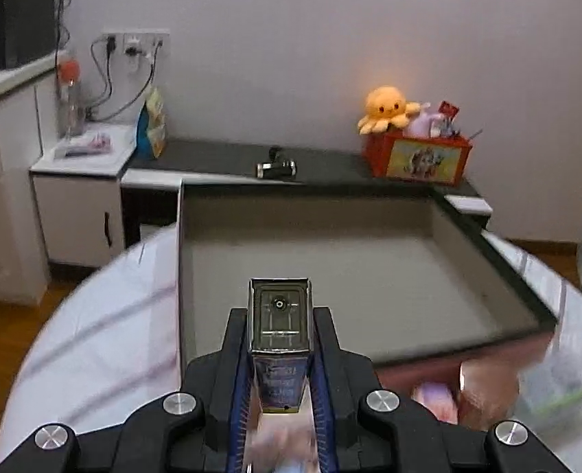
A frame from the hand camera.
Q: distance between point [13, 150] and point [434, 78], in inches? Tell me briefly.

The estimated distance from point [434, 78] to point [13, 150] is 55.9 in.

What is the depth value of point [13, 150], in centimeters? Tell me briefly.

The distance from the camera to point [13, 150] is 98.7 cm.

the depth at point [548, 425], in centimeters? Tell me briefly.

The estimated depth of point [548, 425] from the camera is 25.0 cm.

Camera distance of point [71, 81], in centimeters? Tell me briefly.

Point [71, 81] sits 119.9 cm from the camera.

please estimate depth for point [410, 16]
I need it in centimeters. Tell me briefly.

The range from the camera to point [410, 16] is 128.6 cm.

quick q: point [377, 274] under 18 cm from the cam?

no

